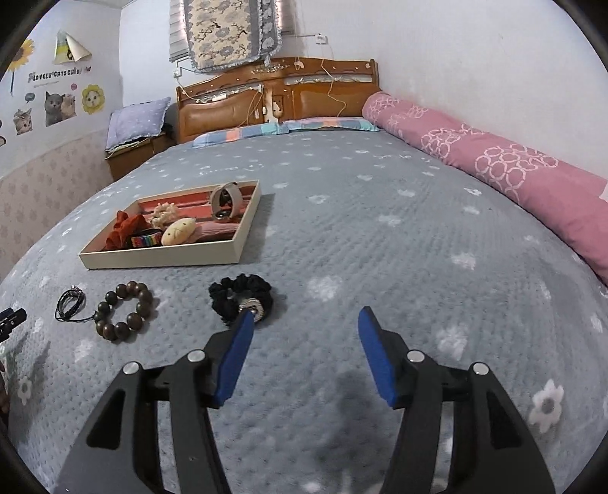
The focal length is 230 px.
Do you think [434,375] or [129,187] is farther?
[129,187]

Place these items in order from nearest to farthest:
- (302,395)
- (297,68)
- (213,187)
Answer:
(302,395)
(213,187)
(297,68)

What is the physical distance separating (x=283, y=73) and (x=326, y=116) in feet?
1.853

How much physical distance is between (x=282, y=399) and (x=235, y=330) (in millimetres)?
87

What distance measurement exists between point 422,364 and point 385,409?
0.302 feet

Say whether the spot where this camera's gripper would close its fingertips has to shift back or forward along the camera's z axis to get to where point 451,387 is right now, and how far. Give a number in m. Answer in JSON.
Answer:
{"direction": "back", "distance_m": 0.071}

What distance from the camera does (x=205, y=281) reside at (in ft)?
0.878

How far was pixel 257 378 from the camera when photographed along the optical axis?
0.159m

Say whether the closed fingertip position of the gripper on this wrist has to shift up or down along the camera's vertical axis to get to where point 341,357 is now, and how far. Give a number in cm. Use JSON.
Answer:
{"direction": "down", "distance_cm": 4.9}

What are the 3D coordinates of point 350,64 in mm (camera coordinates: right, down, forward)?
(394, -1597, 1537)

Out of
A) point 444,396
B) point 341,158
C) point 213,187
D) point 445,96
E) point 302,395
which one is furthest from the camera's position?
point 445,96

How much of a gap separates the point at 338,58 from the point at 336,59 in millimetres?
21

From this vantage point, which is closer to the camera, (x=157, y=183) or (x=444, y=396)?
(x=444, y=396)

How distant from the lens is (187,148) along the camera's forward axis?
1380 millimetres

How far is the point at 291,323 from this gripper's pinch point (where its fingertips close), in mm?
85

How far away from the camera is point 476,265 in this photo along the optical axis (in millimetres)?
238

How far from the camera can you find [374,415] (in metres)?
0.124

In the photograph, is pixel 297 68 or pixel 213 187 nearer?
pixel 213 187

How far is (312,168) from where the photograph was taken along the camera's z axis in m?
0.628

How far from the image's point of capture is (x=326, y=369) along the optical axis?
16.2 cm

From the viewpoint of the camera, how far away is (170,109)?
1.632 meters

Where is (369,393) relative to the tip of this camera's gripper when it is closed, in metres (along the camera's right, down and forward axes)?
(0.045, 0.066, 0.010)

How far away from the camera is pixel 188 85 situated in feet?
5.128

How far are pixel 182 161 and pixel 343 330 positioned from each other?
1.153 metres

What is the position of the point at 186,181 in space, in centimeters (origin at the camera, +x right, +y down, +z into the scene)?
(-38.5, -22.1, 66.8)

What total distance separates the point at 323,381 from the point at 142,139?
2.183 meters

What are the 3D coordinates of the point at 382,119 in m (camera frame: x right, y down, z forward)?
(0.495, -0.828, 1.278)
